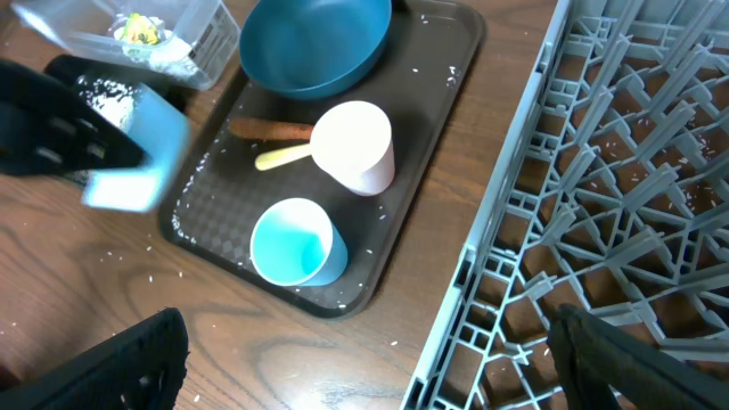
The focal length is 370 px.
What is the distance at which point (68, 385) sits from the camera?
60 millimetres

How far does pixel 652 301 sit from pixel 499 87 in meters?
0.255

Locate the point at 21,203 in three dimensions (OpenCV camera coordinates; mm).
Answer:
(-510, 0, 549)

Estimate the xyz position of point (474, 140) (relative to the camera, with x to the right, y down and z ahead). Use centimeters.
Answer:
(12.3, -6.8, 40.2)

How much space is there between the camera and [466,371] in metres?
0.324

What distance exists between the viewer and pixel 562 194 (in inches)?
13.52

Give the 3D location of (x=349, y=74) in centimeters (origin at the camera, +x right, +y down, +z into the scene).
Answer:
(-1.4, -14.7, 42.2)

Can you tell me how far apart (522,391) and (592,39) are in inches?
14.02

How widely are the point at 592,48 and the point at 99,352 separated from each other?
18.44 inches

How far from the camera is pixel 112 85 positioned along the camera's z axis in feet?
1.920

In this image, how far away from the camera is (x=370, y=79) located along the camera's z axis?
46.1 cm

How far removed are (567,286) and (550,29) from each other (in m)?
0.223

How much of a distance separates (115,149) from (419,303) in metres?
0.287

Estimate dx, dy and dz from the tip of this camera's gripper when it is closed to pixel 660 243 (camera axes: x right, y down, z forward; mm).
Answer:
(198, -9, 147)

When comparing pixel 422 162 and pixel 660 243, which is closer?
pixel 660 243

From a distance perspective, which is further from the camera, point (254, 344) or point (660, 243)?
point (254, 344)

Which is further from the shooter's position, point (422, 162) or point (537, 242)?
point (422, 162)

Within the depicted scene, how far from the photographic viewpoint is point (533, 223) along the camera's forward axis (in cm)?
34.3

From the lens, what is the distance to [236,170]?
0.466 m

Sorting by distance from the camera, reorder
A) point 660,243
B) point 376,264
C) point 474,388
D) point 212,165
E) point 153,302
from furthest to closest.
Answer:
point 212,165 → point 153,302 → point 376,264 → point 474,388 → point 660,243

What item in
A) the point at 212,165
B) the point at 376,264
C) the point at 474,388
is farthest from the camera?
the point at 212,165

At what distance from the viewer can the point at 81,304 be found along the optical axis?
46.0 centimetres

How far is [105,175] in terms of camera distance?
281mm

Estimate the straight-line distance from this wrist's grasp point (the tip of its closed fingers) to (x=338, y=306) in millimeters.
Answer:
289

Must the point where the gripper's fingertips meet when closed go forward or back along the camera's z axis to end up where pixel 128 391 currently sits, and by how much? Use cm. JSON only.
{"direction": "back", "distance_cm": 1.9}

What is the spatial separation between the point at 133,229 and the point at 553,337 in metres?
0.518

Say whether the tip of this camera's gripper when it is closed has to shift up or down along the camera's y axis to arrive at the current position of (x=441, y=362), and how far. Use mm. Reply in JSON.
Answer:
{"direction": "down", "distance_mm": 104}
